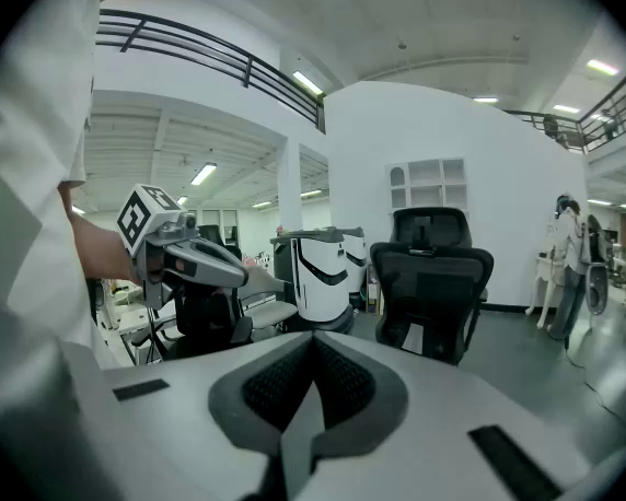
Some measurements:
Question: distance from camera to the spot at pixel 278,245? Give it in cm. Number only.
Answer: 160.7

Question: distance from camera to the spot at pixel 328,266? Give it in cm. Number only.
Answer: 144.1

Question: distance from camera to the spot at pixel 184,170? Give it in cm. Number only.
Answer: 278.4

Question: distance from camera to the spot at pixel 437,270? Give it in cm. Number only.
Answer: 54.9

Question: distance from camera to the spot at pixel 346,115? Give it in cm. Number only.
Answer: 234.2

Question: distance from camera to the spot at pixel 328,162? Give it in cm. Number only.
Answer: 274.5

